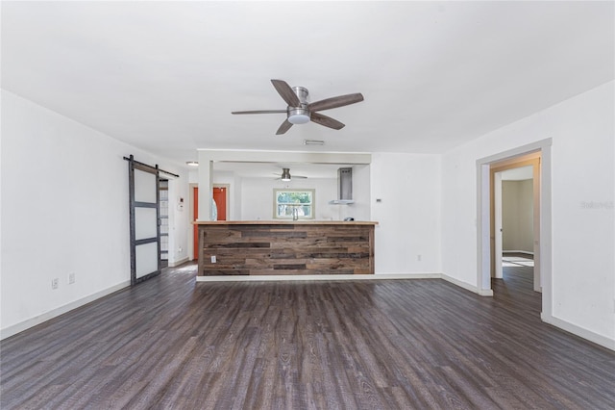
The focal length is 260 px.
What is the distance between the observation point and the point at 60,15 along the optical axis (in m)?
1.54

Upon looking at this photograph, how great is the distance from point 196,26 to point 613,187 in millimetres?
3663

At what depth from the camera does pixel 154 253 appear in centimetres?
513

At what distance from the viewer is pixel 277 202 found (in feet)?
26.2

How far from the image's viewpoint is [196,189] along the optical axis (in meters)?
7.02

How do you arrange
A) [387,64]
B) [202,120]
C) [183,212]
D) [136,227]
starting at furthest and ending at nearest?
[183,212] > [136,227] > [202,120] > [387,64]

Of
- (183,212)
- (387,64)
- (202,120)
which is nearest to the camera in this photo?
(387,64)

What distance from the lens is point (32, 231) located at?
2771mm

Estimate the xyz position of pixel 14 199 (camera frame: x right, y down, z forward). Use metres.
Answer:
(-2.96, -0.05, 2.60)

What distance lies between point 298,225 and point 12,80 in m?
3.92

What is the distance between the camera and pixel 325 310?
10.8 feet

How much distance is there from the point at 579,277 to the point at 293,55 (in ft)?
11.4

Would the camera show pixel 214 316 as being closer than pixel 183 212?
Yes

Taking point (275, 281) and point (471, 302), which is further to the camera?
point (275, 281)

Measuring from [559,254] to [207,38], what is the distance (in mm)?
3932

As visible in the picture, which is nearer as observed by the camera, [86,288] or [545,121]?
[545,121]

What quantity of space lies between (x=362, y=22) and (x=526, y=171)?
8062 millimetres

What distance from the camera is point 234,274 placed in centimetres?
481

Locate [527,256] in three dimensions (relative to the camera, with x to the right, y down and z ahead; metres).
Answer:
(6.54, 1.53, 7.66)

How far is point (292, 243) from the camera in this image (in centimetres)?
493

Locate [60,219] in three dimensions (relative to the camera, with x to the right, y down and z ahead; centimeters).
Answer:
(-302, 18, 314)

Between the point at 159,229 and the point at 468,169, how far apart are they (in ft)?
19.4

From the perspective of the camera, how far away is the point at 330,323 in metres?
2.87
